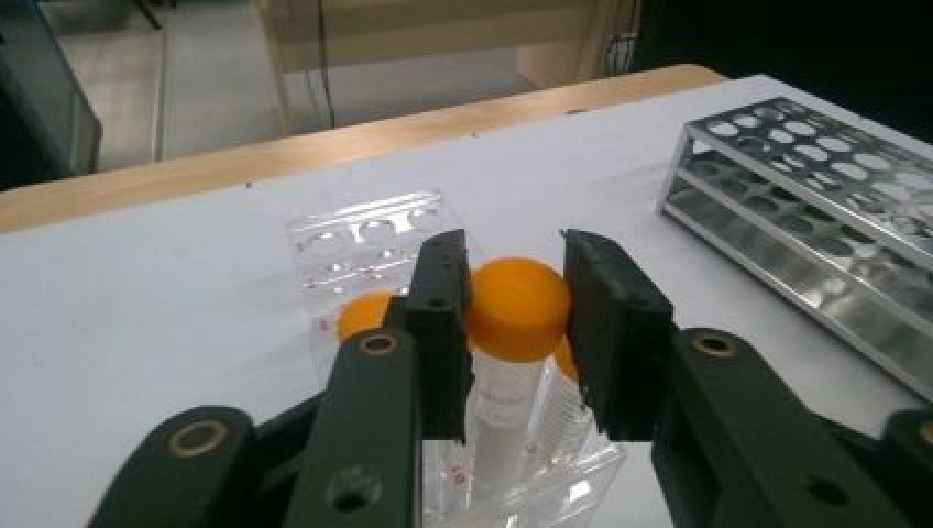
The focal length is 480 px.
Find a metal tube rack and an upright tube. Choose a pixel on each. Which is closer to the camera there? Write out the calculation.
Metal tube rack: pixel (793, 188), depth ≈ 26.5 cm
Upright tube: pixel (518, 309), depth ≈ 9.9 cm
Depths: 9.9 < 26.5
Answer: upright tube
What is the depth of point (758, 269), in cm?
29.9
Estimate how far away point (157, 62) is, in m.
2.394
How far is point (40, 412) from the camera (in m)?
0.227
